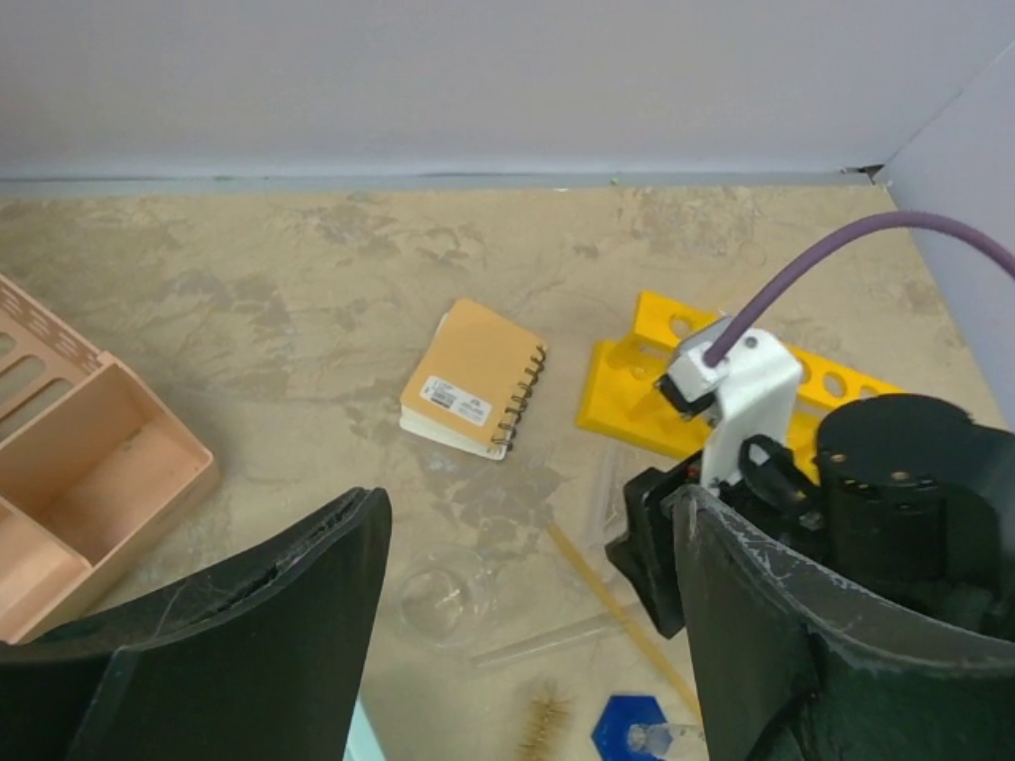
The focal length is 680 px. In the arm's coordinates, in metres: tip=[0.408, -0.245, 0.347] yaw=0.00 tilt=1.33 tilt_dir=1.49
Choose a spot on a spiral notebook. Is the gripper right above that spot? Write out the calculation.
Spiral notebook: pixel (468, 389)
Spot straight below the gripper: (391, 660)
Error right in the picture ~ 0.033 m
Error up in the picture ~ 0.186 m
Picture right, in the arm's axes = (cos(yaw), sin(yaw)) = (cos(0.00), sin(0.00)) = (1.000, 0.000)
Picture up, in the arm's axes = (-sin(yaw), cos(yaw)) = (0.000, 1.000)
Move = error right * picture right + error up * picture up = 0.033 * (1.000, 0.000) + 0.186 * (0.000, 1.000) = (0.033, 0.186) m
Goal = tip + move = (0.408, -0.245) + (0.033, 0.186) = (0.441, -0.059) m
Distance to move = sqrt(0.033**2 + 0.186**2) = 0.189 m
Lined up (within 0.02 m)? 0.189 >= 0.02, so no
